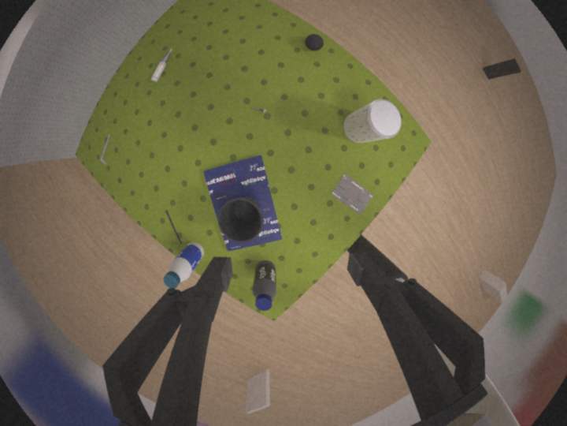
Estimate the distance between the camera and the bottle at <264, 285>.

The bottle at <264, 285> sits about 358 mm away.

am i right that the card at <352, 194> is further from camera than the can at <373, 122>
Yes or no?

Yes.

What is the Euclidean distance between the ball at <314, 42> and the bottle at <264, 285>?

About 488 mm, straight-line.

Who is nearer to the camera, the cup at <240, 219> or the spot at pixel <297, 386>?

That's the cup at <240, 219>.

